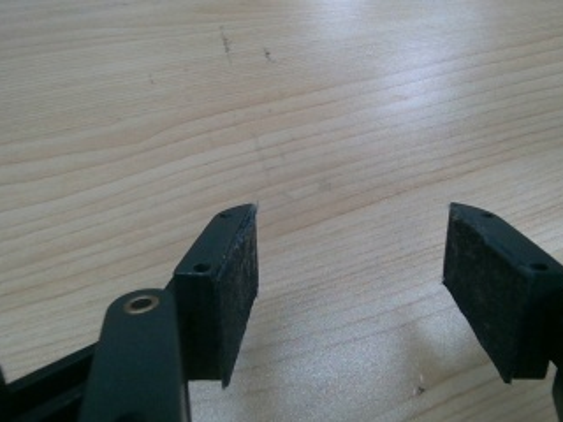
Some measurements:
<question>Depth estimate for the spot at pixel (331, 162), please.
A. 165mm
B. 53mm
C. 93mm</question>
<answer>A.</answer>
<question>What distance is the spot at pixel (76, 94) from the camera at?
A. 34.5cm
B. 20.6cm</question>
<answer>B.</answer>
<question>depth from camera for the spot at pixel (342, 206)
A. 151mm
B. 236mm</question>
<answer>A.</answer>
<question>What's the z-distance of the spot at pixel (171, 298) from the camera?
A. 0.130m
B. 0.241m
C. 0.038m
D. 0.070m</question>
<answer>D.</answer>
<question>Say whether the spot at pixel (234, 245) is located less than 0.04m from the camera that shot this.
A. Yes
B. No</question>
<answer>B.</answer>
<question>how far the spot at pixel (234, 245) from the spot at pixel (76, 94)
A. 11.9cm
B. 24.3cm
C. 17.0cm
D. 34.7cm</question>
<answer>C.</answer>
